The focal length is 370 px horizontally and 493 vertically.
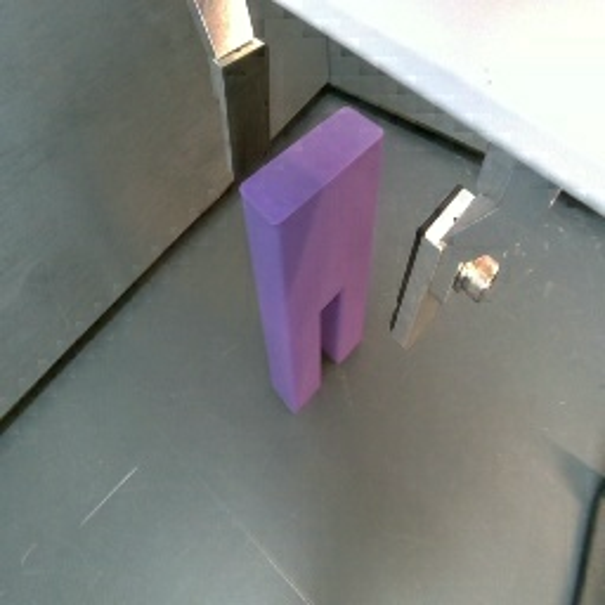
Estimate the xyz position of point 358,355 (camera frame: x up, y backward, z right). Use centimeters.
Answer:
(-2.1, -20.7, 3.5)

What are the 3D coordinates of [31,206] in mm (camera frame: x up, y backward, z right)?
(41, -202, -145)

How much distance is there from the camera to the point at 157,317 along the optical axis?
22.7cm

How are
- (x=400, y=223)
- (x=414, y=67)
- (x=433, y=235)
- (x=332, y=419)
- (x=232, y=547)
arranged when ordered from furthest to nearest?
(x=400, y=223) > (x=332, y=419) > (x=232, y=547) > (x=433, y=235) > (x=414, y=67)

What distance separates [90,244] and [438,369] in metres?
0.206

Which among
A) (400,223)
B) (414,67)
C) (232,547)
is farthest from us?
(400,223)

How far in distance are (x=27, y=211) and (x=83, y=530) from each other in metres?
0.131

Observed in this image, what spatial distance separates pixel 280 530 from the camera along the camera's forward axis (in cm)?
16.7

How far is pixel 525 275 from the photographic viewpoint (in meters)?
0.226

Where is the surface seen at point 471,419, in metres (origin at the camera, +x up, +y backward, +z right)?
(-0.043, -0.185, 0.089)

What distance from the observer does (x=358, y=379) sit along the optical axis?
200 millimetres

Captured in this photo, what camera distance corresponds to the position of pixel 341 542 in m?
0.163

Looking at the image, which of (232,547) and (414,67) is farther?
(232,547)

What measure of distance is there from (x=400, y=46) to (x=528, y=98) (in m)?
0.024

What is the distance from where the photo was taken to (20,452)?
19.1 cm

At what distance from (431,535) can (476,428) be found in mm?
47

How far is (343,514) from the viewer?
0.553 ft

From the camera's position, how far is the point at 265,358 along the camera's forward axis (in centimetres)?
20.9

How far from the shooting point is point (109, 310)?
0.758 feet

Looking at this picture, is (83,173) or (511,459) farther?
(83,173)

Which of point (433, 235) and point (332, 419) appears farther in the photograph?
point (332, 419)

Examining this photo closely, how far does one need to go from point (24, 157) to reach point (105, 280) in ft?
0.208

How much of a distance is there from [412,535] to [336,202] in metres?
0.115
